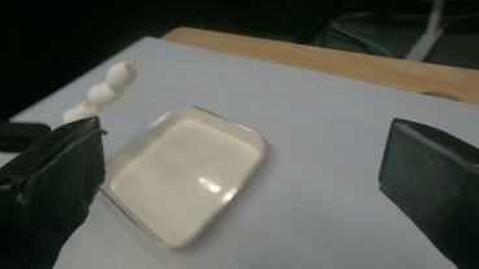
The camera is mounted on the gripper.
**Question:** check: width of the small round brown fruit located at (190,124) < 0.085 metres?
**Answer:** The camera can't see the small round brown fruit from here.

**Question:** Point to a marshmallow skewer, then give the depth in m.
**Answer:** (102,92), 0.23 metres

